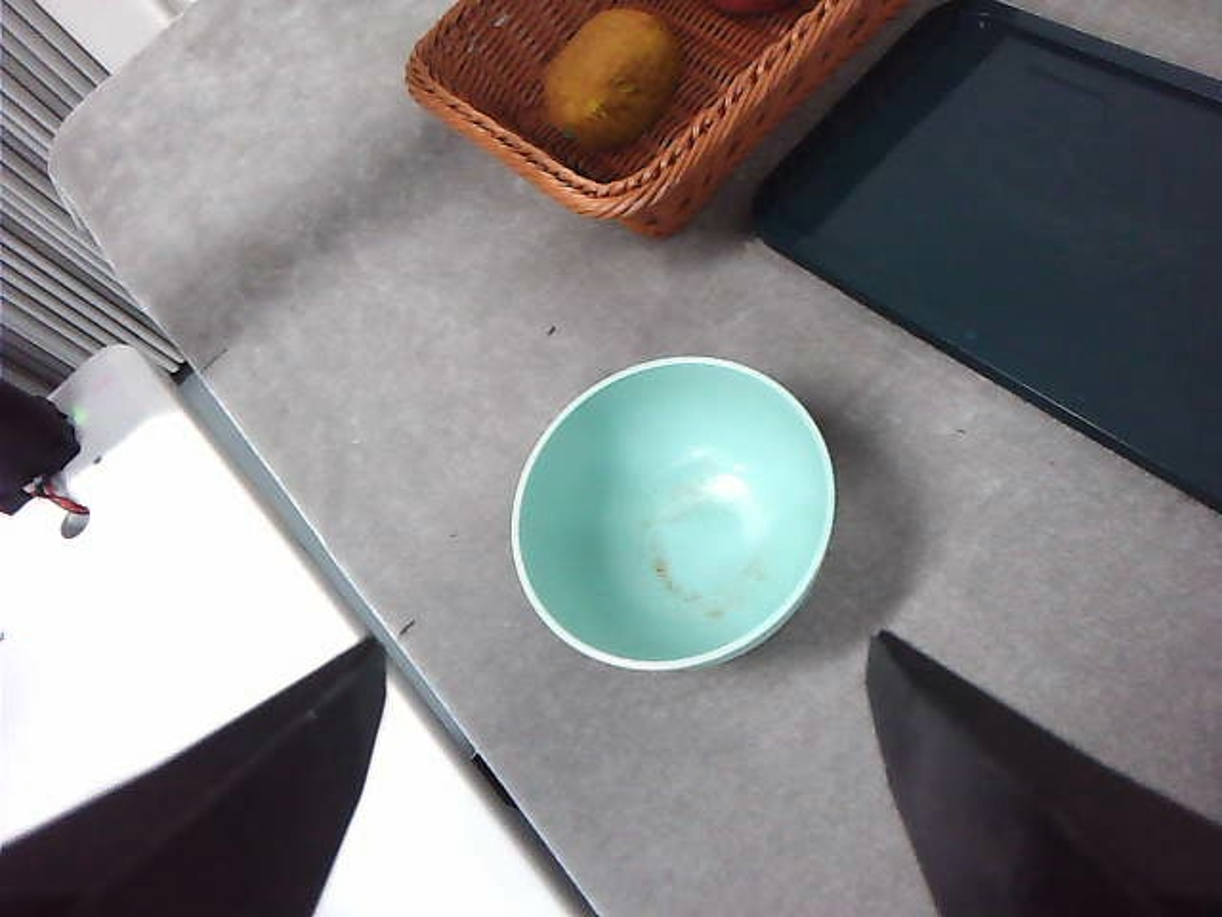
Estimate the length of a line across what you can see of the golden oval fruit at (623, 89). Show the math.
Actual span ≈ 5.7 cm
Edges: (572, 37), (655, 121)
Apparent span = √((655 − 572)² + (121 − 37)²) = 118 px
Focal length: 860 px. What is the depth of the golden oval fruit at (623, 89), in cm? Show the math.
Distance from the camera = focal length × actual span ÷ apparent span = 860 × 5.7 ÷ 118 = 41.5 cm
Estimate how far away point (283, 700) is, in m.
0.101
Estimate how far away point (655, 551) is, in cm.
35.9
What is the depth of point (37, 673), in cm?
43.9
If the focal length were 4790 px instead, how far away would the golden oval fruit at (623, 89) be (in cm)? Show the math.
Distance from the camera = focal length × actual span ÷ apparent span = 4790 × 5.7 ÷ 118 = 231.4 cm
